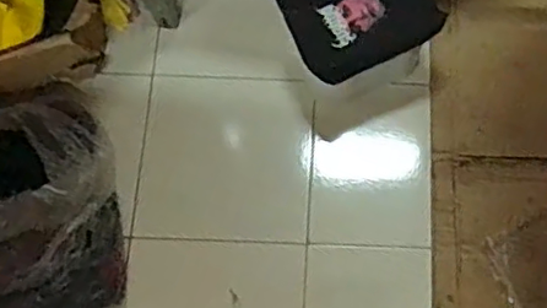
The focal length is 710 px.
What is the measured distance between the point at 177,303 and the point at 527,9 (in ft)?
2.766

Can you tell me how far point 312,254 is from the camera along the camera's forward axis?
48.16 inches

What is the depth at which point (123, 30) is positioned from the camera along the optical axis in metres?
1.361

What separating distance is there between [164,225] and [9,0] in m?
0.469

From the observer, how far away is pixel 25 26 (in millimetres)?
1242

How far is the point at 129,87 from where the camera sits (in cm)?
133.7

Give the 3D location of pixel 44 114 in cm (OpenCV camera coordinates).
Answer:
(-39.1, -7.0, 127.0)

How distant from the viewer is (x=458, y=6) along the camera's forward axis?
4.380ft

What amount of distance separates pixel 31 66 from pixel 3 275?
34.6 centimetres

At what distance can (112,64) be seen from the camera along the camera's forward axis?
53.52 inches

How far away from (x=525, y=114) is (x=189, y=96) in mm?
622

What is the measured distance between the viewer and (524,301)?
1161 mm

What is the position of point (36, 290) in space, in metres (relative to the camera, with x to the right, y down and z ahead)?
(-0.379, 0.217, 1.205)

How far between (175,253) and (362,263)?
12.51 inches

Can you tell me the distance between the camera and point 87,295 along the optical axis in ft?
4.001

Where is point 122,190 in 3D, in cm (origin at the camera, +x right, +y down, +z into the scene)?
(-25.6, 6.1, 125.7)

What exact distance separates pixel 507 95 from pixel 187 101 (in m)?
0.595

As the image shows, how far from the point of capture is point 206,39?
54.95 inches
